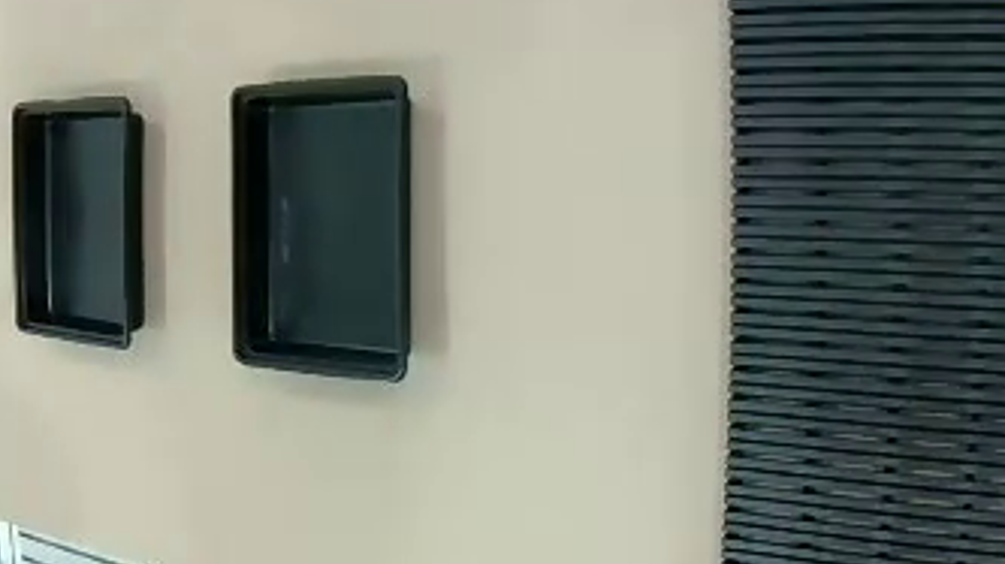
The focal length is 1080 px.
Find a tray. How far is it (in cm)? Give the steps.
Location: (318, 143)
Edges: (321, 82), (321, 372)
Span in the image = 372 - 82 = 290 px
Actual span ≈ 18.8 cm
Distance from the camera = focal length × actual span / span in the image = 1080 × 18.8 / 290 = 70.0 cm
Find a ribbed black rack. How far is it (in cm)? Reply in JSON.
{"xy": [900, 155], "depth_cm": 50.5}
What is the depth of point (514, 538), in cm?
67.7
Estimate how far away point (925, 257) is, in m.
0.506
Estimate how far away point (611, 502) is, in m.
0.638
